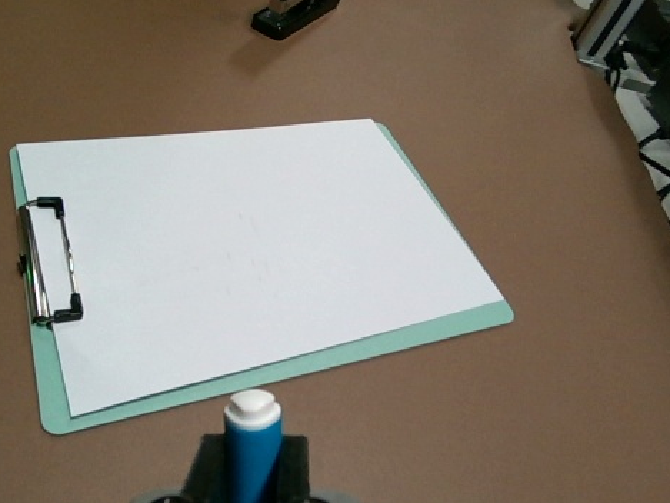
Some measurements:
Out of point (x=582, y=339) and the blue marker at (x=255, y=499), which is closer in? The blue marker at (x=255, y=499).
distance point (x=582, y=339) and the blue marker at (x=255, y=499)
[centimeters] 32.4 centimeters.
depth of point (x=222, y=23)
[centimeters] 55.9 centimeters.
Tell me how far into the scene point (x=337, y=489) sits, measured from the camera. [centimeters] 28.3 centimeters.
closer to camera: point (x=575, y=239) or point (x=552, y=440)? Point (x=552, y=440).
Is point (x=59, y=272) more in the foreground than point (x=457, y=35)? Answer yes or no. Yes.
